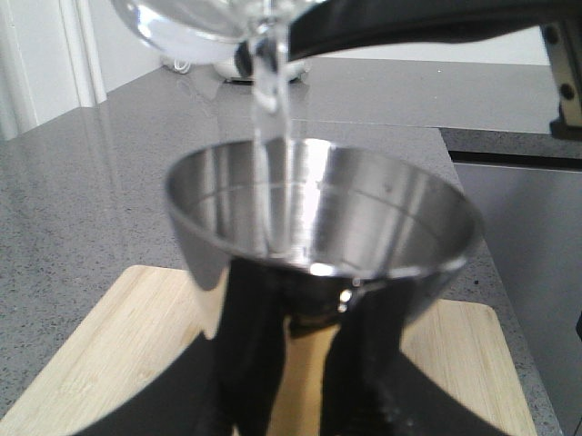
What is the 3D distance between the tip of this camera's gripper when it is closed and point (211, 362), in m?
0.039

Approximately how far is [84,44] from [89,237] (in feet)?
1.648

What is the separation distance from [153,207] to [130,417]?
1.423ft

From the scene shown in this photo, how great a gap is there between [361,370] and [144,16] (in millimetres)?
95

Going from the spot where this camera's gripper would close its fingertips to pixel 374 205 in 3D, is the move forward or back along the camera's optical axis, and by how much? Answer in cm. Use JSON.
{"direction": "forward", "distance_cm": 4.6}

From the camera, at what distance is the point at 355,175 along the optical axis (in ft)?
0.533

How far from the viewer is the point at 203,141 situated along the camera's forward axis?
66.0cm

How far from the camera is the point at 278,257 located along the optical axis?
16.8 centimetres

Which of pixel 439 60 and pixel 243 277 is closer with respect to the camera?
pixel 243 277

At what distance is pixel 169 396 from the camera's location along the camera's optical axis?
0.229 ft

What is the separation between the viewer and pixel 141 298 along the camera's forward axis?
1.058 ft

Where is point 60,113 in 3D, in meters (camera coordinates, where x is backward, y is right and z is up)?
(-0.758, -0.387, 0.145)

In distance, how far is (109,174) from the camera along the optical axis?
55.1cm

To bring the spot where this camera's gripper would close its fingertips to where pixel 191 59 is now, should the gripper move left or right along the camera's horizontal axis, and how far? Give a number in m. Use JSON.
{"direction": "left", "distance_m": 0.024}

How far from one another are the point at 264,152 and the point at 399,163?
47 millimetres

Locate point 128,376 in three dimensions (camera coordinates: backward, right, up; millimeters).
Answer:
(-263, -95, -103)

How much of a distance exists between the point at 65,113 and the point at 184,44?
2.479ft

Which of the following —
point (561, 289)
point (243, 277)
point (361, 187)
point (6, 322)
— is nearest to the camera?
point (243, 277)

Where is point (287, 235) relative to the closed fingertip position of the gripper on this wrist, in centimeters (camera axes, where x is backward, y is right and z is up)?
(-5.8, -0.1, 1.9)

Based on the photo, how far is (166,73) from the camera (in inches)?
41.42

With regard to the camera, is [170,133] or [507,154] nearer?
[170,133]

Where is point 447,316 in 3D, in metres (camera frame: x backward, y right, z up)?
(-0.313, 0.108, -0.081)

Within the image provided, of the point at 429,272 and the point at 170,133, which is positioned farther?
the point at 170,133

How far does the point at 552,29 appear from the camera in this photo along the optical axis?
100mm

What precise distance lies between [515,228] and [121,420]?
844 millimetres

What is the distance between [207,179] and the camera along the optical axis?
0.435 feet

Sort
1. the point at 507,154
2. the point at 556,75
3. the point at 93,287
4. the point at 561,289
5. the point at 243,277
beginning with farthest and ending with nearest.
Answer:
the point at 561,289, the point at 507,154, the point at 93,287, the point at 556,75, the point at 243,277
